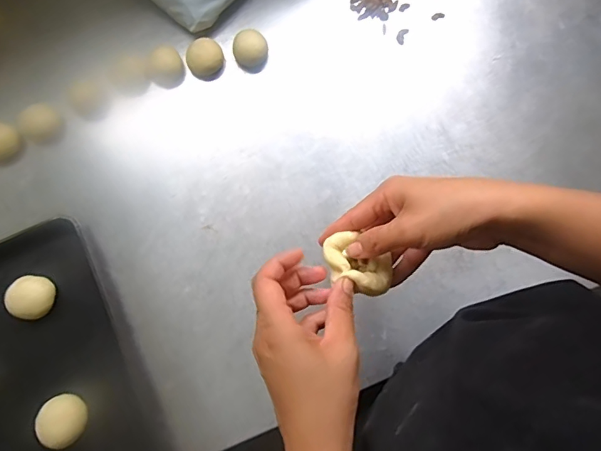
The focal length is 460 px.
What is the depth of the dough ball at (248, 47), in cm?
70.2
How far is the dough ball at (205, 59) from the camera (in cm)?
70.1
